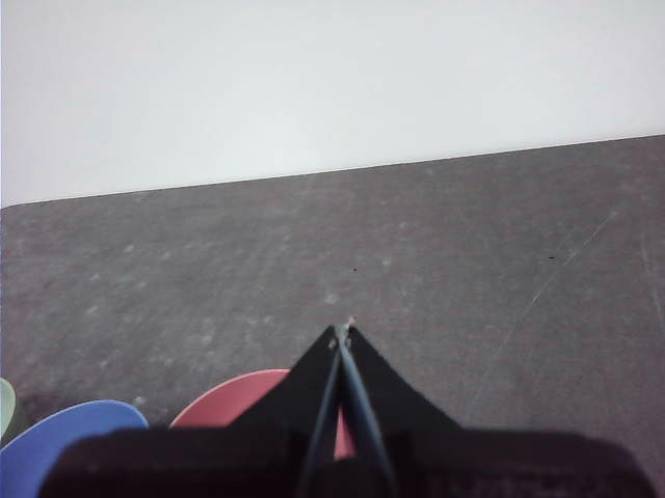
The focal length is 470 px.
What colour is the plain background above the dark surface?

White

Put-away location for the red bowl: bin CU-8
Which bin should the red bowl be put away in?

The red bowl should go in bin CU-8.

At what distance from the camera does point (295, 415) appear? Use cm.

8.2 cm

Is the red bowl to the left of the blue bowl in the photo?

No, the red bowl is to the right of the blue bowl.

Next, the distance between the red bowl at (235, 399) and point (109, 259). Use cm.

42.3 cm

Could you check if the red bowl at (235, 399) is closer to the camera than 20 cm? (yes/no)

no

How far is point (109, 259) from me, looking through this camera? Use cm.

68.6 cm

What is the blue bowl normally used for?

It is normally used for holding food or small items.

